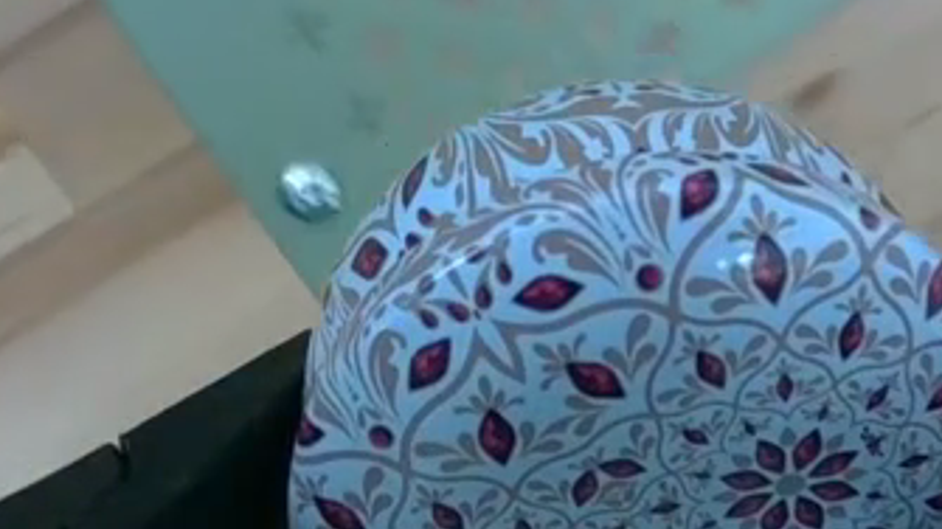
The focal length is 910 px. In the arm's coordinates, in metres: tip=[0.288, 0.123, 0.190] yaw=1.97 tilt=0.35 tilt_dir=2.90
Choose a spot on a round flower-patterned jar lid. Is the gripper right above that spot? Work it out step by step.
Round flower-patterned jar lid: pixel (656, 454)
Spot straight below the gripper: (614, 370)
Offset right in the image ≈ -0.009 m (as if seen from straight overhead; perspective puts the point's pixel right of the landing spot)
Offset up in the image ≈ 0.003 m
Image right, in the arm's axes = (cos(yaw), sin(yaw)) = (cos(1.97), sin(1.97)) = (-0.389, 0.921)
Image up, in the arm's axes = (-sin(yaw), cos(yaw)) = (-0.921, -0.389)
Move = offset right × image right + offset up × image up = -0.009 × (-0.389, 0.921) + 0.003 × (-0.921, -0.389) = (0.001, -0.009) m
Goal = tip + move = (0.288, 0.123) + (0.001, -0.009) = (0.289, 0.114) m
Length of the move = √(0.001² + (-0.009)²) = 0.009 m
Lined up (within 0.02 m)? 0.009 < 0.02, so yes
